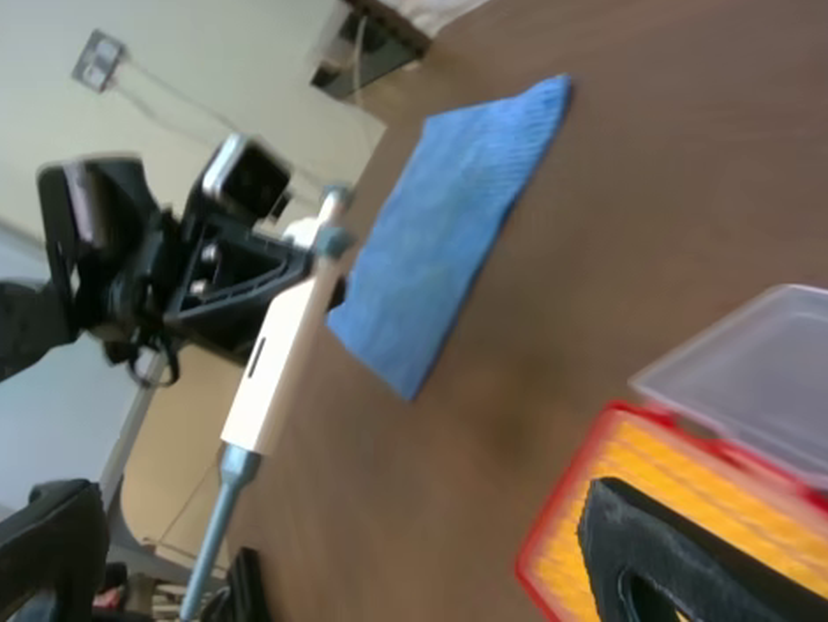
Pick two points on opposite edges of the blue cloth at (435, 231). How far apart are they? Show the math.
True size: about 30.5 cm
Edge pixels: (366, 364), (505, 99)
Size in the image = sqrt((505 - 366)^2 + (364 - 99)^2) = 299 px
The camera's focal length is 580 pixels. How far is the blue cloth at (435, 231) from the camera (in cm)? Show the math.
Distance from the camera = focal length * true size / size in the image = 580 * 30.5 / 299 = 59.2 cm
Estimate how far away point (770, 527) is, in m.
0.166
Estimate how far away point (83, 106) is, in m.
1.563
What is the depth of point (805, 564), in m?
0.156
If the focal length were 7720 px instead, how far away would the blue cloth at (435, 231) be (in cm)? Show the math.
Distance from the camera = focal length * true size / size in the image = 7720 * 30.5 / 299 = 787.5 cm
